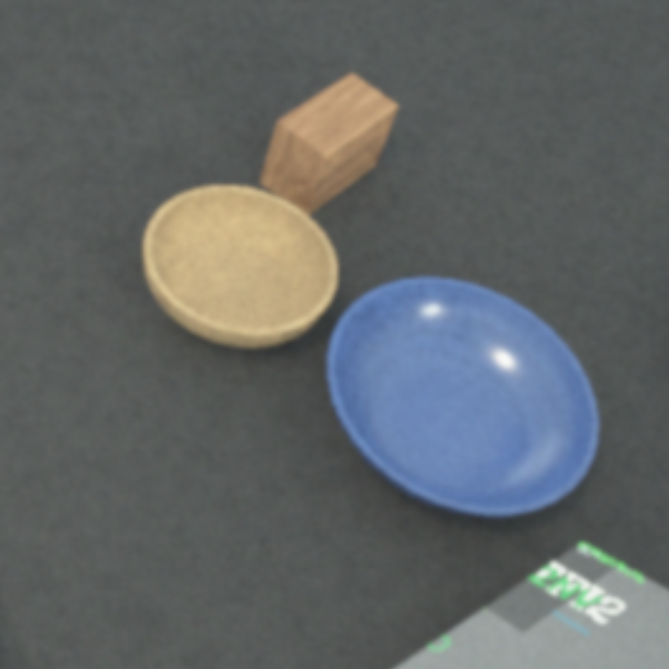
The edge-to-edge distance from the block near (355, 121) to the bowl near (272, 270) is 2.5 cm.
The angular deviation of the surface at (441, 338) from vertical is 56°.
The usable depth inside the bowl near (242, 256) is 2.2 cm.
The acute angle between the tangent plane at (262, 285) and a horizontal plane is 0°.
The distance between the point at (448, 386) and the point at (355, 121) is 14.8 cm.
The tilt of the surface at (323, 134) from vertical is 89°.
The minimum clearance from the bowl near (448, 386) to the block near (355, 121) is 7.4 cm.
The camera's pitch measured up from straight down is 41°.
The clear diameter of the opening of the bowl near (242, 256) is 8.6 cm.
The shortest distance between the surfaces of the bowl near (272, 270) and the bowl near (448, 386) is 1.1 cm.
